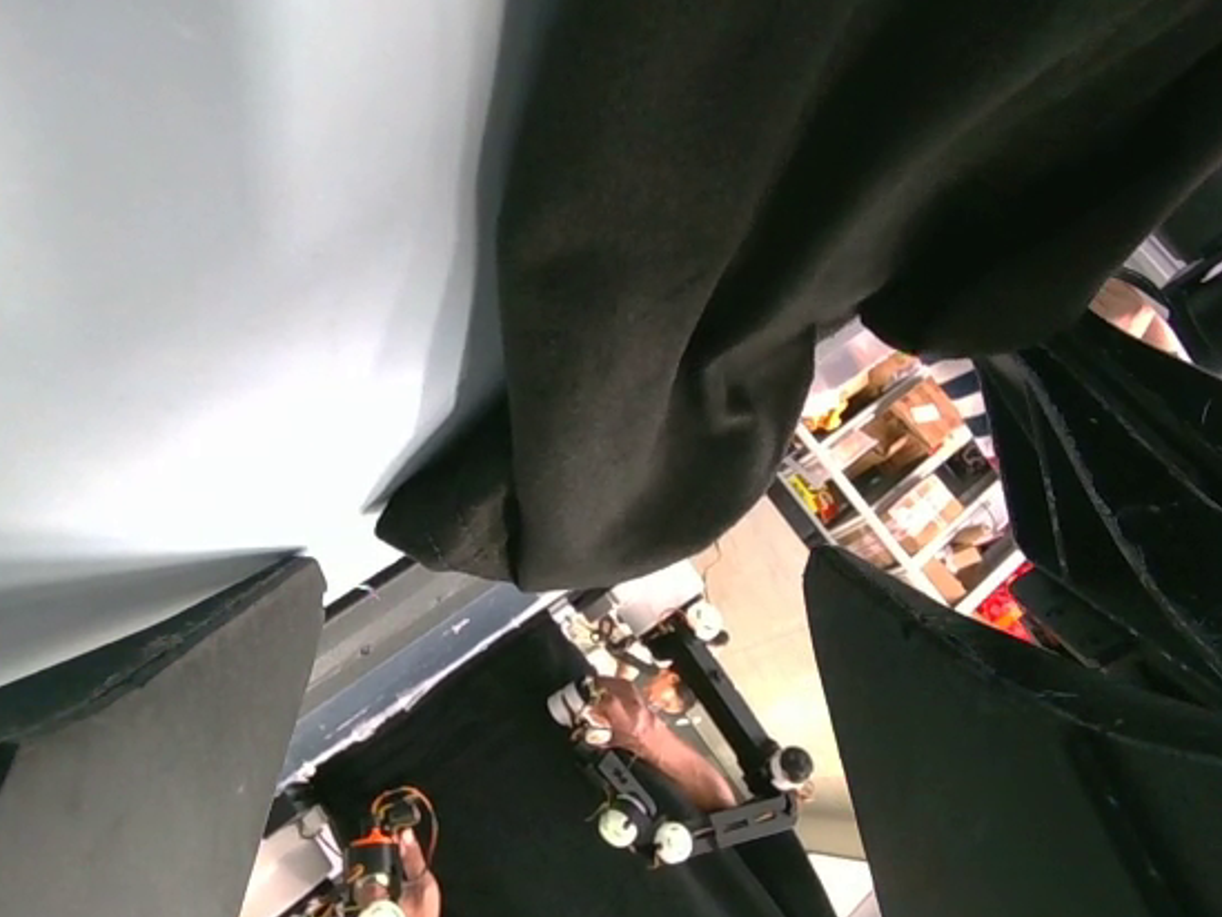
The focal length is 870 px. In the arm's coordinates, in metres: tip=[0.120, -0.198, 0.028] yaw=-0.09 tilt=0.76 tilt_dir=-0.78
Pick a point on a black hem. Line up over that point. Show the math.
Black hem: at (577, 501)
Where the gripper would land: (498, 495)
Error right in the image ≈ 0.009 m
Error up in the image ≈ 0.008 m
Image right, in the arm's axes = (cos(yaw), sin(yaw)) = (cos(-0.09), sin(-0.09)) = (0.996, -0.090)
Image up, in the arm's axes = (-sin(yaw), cos(yaw)) = (0.090, 0.996)
Move = error right × image right + error up × image up = 0.009 × (0.996, -0.090) + 0.008 × (0.090, 0.996) = (0.010, 0.007) m
New position = tip + move = (0.120, -0.198) + (0.010, 0.007) = (0.130, -0.191) m
Distance to move = √(0.010² + 0.007²) = 0.012 m
Lined up already (within 0.02 m)? 0.012 < 0.02, so yes
